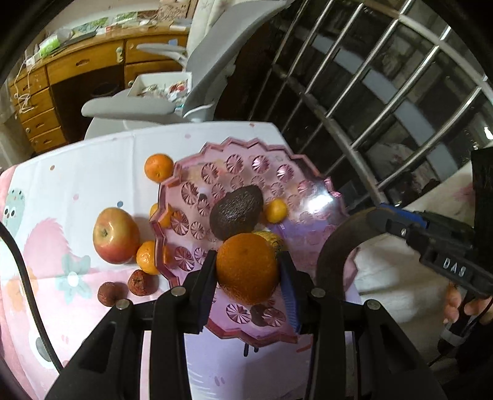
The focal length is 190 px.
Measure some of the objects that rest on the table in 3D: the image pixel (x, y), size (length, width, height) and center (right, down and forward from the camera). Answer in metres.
red apple: [116, 238]; [0.061, 0.057, 0.057]; [-0.154, 0.047, 0.188] m

